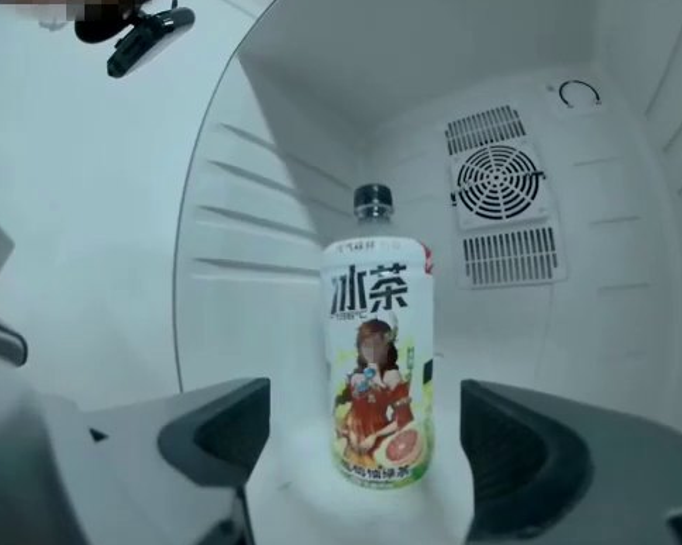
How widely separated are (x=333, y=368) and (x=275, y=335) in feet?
0.235

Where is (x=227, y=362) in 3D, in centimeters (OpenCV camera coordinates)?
(-8.9, 7.0, 15.0)

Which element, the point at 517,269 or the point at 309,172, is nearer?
the point at 517,269

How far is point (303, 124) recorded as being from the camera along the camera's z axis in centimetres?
22.0

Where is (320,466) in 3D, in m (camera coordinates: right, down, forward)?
(-0.026, 0.214, 0.185)

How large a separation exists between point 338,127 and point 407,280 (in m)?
0.250

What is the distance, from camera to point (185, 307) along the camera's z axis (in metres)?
0.134

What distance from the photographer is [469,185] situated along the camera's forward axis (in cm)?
19.2

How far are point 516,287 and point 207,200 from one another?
280mm

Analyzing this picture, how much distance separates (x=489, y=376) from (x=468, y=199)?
186 mm

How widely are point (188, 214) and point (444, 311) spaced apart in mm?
252

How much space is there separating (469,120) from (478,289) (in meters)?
0.197

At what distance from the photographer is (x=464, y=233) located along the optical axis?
7.88 inches

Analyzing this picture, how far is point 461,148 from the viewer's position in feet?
0.659

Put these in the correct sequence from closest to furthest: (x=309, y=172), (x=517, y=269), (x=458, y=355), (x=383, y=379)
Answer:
(x=383, y=379)
(x=517, y=269)
(x=458, y=355)
(x=309, y=172)

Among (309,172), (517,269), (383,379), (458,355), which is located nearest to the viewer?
(383,379)

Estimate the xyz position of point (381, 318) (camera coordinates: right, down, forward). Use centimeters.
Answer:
(2.3, 2.7, 11.9)

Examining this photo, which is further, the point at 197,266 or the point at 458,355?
the point at 458,355

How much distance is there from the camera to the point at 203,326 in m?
0.141

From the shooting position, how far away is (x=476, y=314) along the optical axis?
0.189 metres

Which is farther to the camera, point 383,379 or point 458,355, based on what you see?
point 458,355

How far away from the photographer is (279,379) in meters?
0.180

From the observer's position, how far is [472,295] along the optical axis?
19.3 cm
